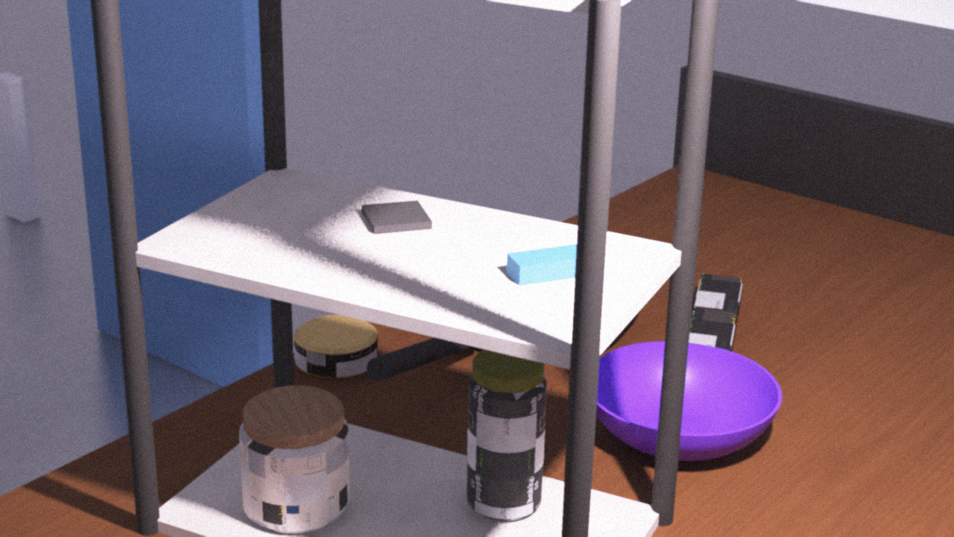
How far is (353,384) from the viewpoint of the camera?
146.2cm

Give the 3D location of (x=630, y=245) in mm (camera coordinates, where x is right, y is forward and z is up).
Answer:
(120, 1152, 18)

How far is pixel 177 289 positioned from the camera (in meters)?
2.939

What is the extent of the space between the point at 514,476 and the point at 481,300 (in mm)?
212

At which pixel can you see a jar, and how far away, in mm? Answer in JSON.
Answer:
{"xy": [294, 459], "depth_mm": 1169}

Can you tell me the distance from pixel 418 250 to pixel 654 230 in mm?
759

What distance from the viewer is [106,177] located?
3.581 feet

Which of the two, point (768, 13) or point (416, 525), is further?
point (768, 13)

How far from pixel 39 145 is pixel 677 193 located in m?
3.433

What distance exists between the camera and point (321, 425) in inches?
46.34

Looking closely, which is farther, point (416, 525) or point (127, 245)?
point (416, 525)

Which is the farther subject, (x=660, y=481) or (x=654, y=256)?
(x=660, y=481)

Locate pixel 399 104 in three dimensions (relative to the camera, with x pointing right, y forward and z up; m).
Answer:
(-0.248, 4.661, 0.520)

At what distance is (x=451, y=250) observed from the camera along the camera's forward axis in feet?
3.724

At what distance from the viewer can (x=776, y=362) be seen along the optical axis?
1.524 m

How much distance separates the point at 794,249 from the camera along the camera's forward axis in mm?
1797

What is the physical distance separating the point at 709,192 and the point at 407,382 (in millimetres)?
667

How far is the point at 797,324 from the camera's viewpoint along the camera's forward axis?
160.7cm

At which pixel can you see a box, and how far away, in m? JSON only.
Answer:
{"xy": [716, 311], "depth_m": 1.549}
